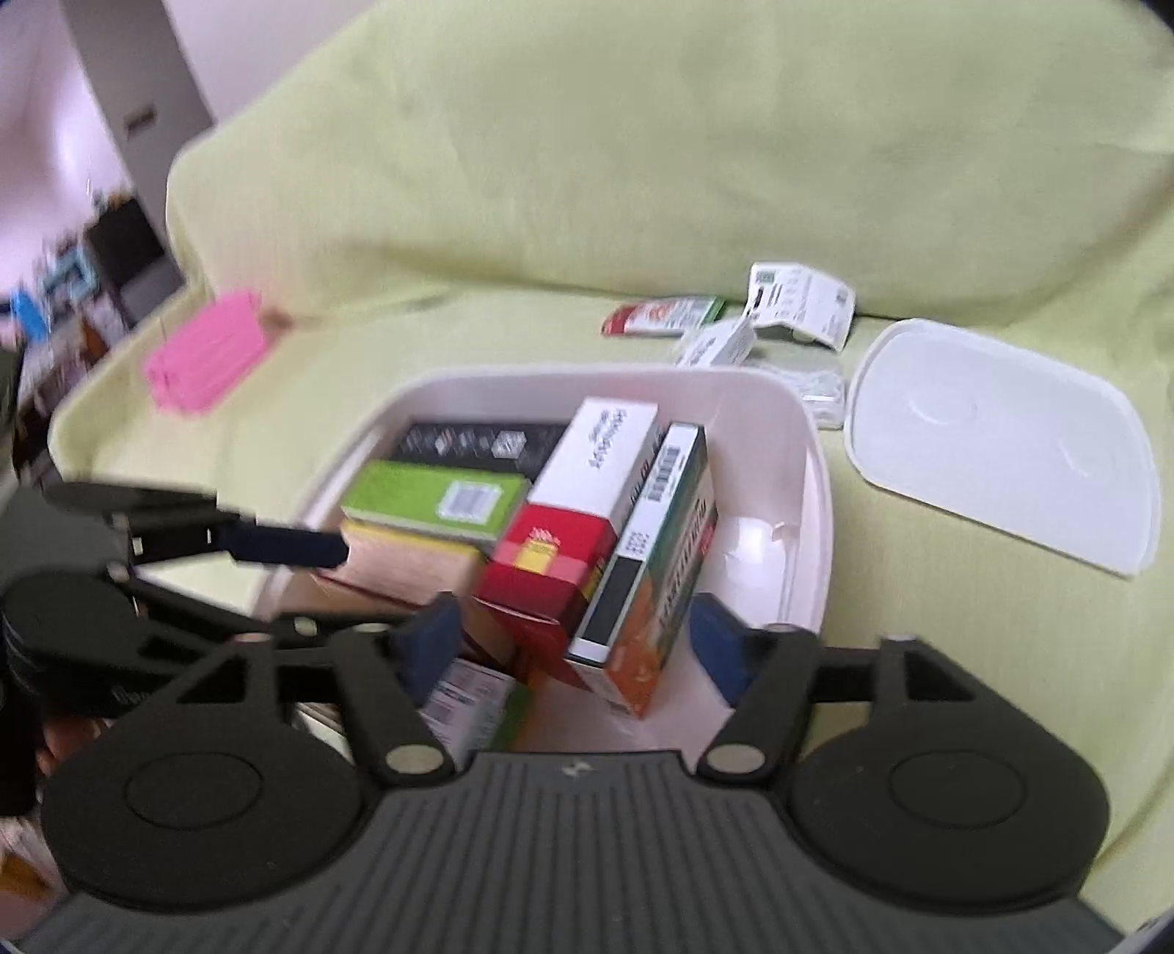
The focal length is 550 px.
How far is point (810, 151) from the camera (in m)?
0.379
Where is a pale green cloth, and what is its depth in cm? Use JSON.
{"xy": [972, 160], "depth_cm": 30.6}
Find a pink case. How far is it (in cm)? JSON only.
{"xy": [202, 362], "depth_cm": 77.3}
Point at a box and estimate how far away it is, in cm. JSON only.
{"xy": [544, 571], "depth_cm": 23.5}
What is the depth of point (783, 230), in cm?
45.0
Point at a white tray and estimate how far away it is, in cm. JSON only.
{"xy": [768, 564], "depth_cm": 31.2}
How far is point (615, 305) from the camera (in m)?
0.612
